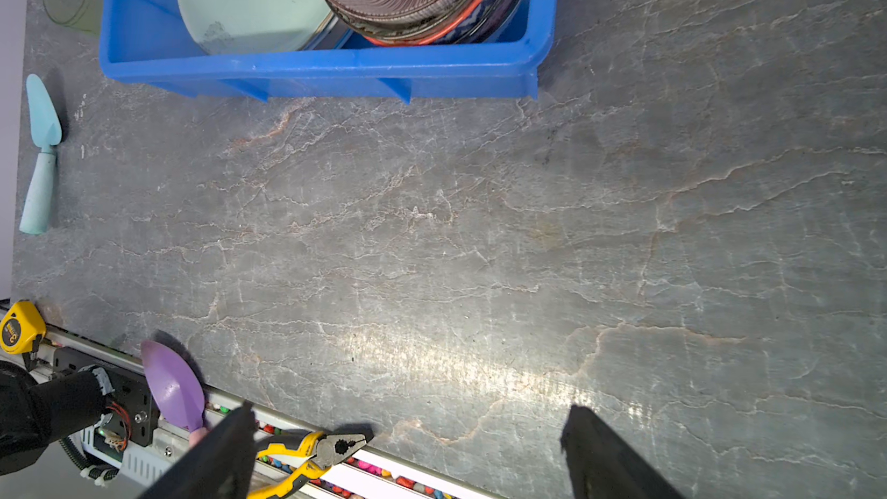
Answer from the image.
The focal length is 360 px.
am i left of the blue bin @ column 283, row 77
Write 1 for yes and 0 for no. 0
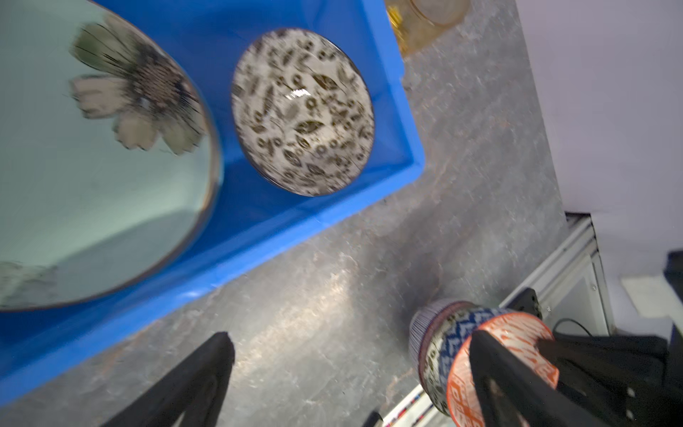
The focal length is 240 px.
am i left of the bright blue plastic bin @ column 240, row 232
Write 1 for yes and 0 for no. 0
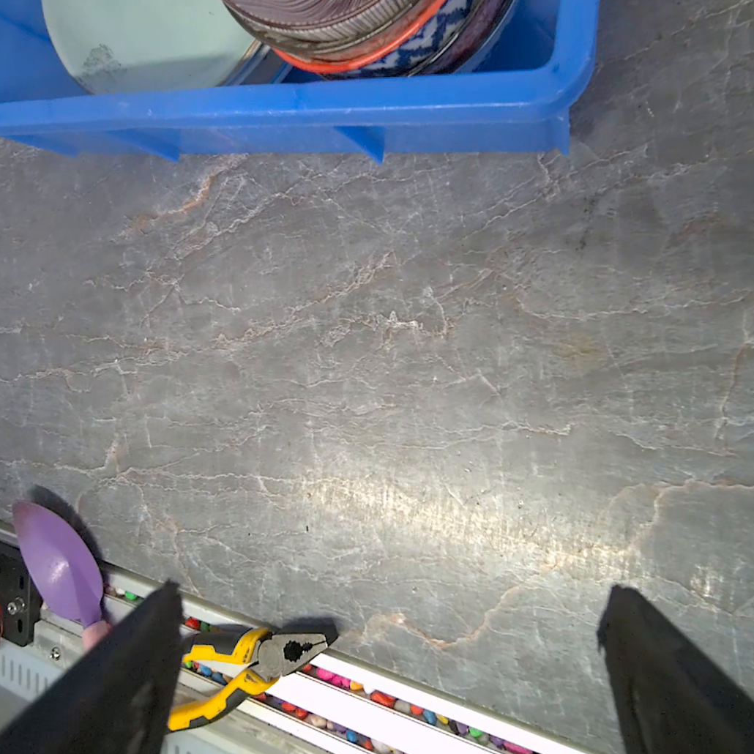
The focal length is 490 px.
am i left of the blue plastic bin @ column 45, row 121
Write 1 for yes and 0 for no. 0
